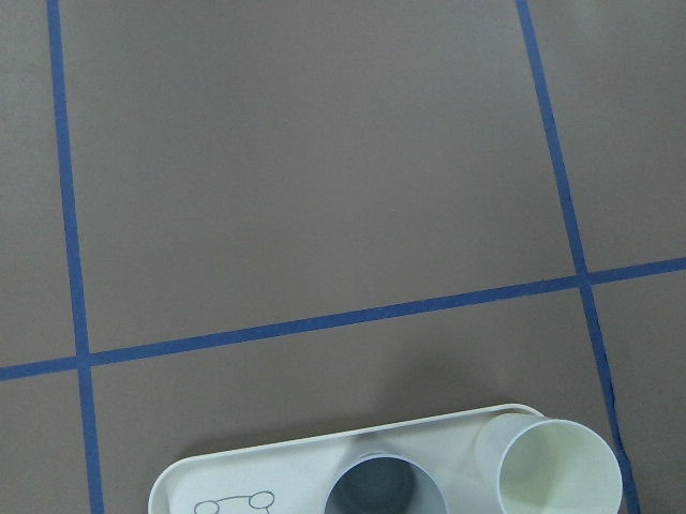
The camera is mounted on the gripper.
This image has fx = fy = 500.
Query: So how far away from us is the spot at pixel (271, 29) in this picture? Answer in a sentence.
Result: The distance between the camera and the spot at pixel (271, 29) comes out to 16.8 inches.
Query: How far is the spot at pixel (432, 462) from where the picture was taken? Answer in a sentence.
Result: From where the picture was taken, the spot at pixel (432, 462) is about 15.0 inches away.
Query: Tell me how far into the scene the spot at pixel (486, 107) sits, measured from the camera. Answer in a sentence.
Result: From the viewpoint of this photo, the spot at pixel (486, 107) is 16.5 inches away.
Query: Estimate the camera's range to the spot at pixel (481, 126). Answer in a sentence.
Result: The spot at pixel (481, 126) has a depth from the camera of 16.5 inches.
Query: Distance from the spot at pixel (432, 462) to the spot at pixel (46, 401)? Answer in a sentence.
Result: A string stretched from the spot at pixel (46, 401) to the spot at pixel (432, 462) would measure 11.8 inches.
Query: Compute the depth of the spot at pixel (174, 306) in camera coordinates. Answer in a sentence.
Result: The estimated depth of the spot at pixel (174, 306) from the camera is 15.5 inches.
